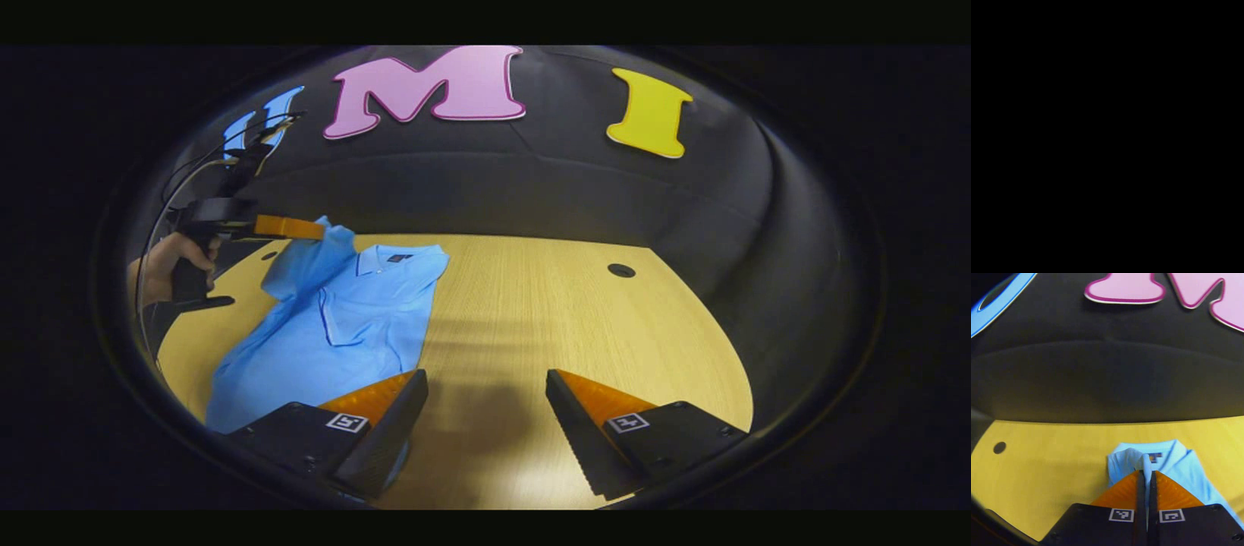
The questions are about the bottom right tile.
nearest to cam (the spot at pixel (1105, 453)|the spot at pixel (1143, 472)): the spot at pixel (1143, 472)
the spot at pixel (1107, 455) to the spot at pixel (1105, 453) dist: 0.8cm
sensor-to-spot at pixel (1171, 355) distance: 21.0cm
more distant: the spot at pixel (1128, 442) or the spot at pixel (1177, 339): the spot at pixel (1128, 442)
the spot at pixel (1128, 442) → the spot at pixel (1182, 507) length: 26.2cm
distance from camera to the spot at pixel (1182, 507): 6.2cm
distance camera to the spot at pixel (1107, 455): 28.9cm
